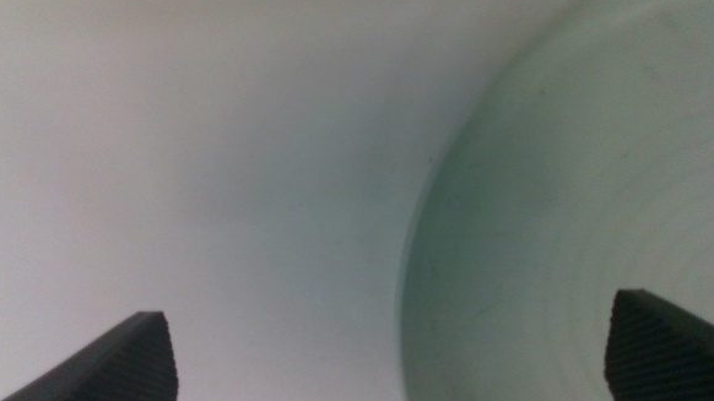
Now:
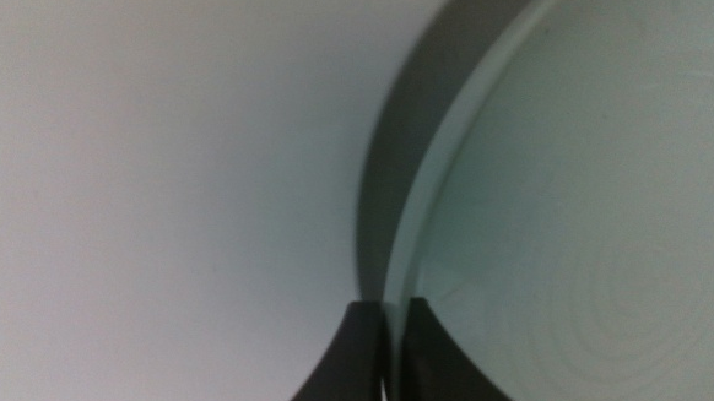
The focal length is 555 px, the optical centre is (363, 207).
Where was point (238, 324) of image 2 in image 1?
out of view
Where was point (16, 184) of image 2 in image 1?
out of view
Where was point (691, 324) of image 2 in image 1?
out of view
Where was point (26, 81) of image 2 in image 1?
out of view
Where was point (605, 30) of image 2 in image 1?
out of view
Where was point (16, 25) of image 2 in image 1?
out of view
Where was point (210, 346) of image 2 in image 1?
out of view
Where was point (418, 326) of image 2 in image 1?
on the gripper
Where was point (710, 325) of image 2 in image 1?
out of view
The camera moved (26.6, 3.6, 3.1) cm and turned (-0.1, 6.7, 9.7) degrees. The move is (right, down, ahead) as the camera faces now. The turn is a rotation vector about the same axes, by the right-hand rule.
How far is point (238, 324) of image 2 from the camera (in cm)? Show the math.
Same point in image 1: out of view, so can't triangulate
Estimated depth ≈ 16.5 cm
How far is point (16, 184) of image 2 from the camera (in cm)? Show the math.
Same point in image 1: out of view, so can't triangulate
Estimated depth ≈ 14.7 cm
